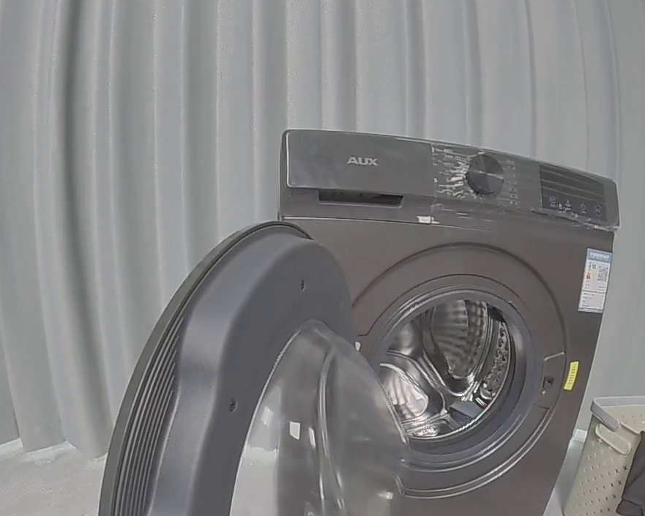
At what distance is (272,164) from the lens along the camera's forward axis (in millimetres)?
1042

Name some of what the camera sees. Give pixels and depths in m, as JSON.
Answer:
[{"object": "open door", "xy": [217, 470], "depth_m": 0.185}]

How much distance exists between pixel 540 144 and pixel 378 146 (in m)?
0.986

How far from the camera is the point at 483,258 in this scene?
1.955 ft

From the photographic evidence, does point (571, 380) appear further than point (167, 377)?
Yes

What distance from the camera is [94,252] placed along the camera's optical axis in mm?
998

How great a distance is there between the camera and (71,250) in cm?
96.3

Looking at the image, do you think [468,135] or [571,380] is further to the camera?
[468,135]

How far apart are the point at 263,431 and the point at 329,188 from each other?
1.240 feet

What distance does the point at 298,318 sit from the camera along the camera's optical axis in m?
0.301

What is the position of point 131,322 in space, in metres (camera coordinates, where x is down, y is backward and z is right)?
(0.165, -1.003, -0.547)

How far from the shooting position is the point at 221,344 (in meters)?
0.200

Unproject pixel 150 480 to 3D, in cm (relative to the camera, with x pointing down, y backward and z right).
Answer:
(11.3, -16.3, -9.0)

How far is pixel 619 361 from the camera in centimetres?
128.6

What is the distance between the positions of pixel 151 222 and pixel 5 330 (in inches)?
22.41

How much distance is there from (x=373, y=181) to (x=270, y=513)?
451 millimetres

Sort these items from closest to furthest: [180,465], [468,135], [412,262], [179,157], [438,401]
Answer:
[180,465] → [412,262] → [438,401] → [179,157] → [468,135]

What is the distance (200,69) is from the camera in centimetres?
102.4
